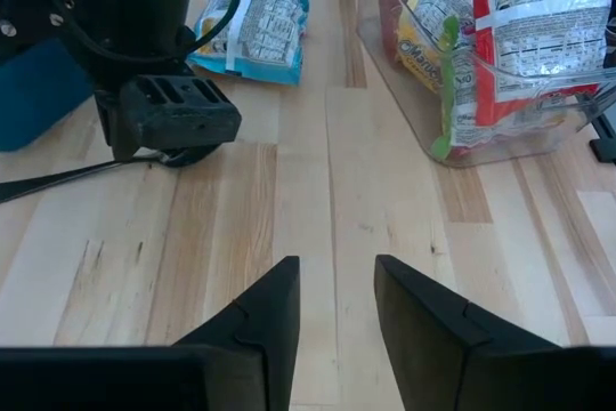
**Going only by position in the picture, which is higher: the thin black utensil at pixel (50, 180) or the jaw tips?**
the thin black utensil at pixel (50, 180)

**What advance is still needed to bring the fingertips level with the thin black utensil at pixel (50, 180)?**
178 millimeters

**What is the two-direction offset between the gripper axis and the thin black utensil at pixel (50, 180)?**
212 millimeters to the left and 21 millimeters down

